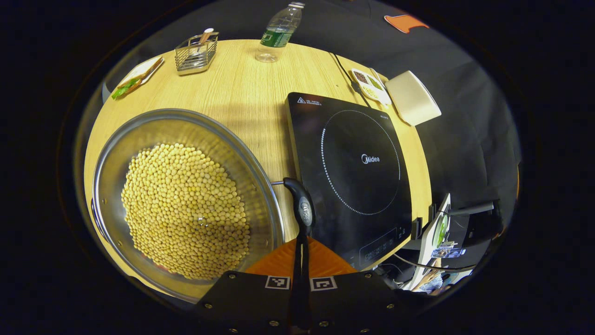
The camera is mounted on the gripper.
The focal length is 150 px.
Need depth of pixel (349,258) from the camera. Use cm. approximately 18.9 cm
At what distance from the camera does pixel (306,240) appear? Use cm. approximately 12.0 cm
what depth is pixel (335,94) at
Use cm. approximately 32.0 cm
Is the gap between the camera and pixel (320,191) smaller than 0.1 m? no
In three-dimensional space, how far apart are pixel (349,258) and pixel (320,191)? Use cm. approximately 14.0 cm
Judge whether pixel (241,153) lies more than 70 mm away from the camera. yes
